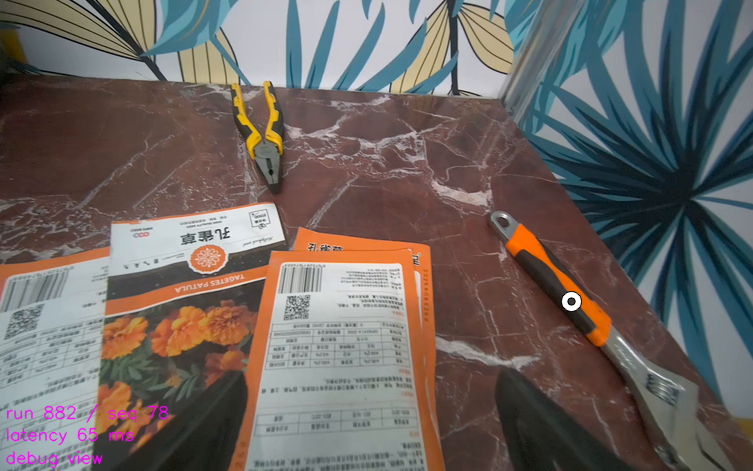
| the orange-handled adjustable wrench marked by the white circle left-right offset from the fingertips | 15.4cm to the right |
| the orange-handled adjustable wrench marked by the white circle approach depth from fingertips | 9.9cm |
